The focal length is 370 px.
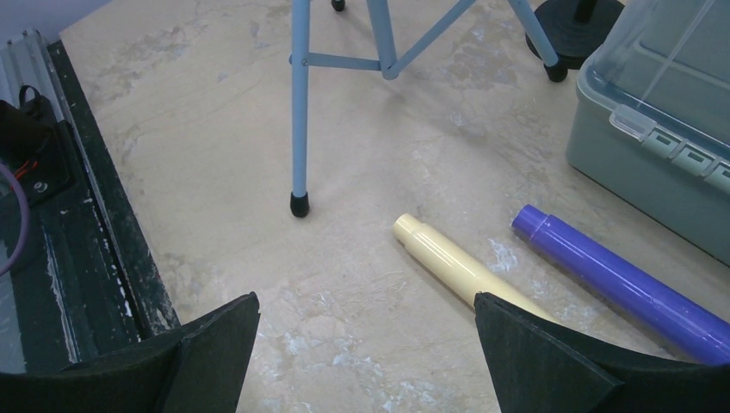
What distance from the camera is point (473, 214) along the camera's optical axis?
0.36 m

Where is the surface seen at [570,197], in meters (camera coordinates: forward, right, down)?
(0.346, 0.185, -0.013)

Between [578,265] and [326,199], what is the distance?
0.793ft

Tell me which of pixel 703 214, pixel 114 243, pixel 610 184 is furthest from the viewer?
pixel 114 243

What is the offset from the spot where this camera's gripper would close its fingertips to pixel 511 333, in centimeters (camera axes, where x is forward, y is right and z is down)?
(-3.8, 4.3, 0.0)

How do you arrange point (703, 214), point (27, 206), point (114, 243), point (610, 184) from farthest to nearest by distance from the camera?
1. point (27, 206)
2. point (114, 243)
3. point (610, 184)
4. point (703, 214)

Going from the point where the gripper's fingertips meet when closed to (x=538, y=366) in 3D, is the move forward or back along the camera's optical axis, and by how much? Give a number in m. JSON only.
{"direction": "back", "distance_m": 0.054}

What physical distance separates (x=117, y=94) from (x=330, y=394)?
521mm

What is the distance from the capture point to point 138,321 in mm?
375

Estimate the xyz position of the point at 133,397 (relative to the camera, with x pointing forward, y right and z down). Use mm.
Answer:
(67, -43, 34)

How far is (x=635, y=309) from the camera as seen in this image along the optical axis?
27.5cm

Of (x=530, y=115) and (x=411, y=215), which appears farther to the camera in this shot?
(x=530, y=115)

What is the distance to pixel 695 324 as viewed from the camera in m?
0.26

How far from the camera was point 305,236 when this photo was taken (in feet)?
1.25

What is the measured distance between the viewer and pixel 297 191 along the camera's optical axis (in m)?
0.37

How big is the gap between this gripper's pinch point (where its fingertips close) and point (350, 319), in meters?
0.20

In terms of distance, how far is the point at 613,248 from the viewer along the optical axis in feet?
1.05

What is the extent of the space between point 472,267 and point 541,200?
0.10 metres

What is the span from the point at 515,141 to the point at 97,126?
21.74 inches

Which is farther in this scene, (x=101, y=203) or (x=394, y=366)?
(x=101, y=203)

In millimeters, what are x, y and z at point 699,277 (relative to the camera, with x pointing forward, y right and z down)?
(297, 264, 54)

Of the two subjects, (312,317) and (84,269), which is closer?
(312,317)

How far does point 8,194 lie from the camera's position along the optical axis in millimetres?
480

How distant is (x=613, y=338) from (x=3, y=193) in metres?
0.71

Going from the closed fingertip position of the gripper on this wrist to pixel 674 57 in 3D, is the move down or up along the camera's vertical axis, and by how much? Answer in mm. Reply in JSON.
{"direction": "up", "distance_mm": 124}

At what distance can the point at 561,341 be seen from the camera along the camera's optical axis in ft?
0.29

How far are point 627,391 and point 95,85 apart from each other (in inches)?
28.09
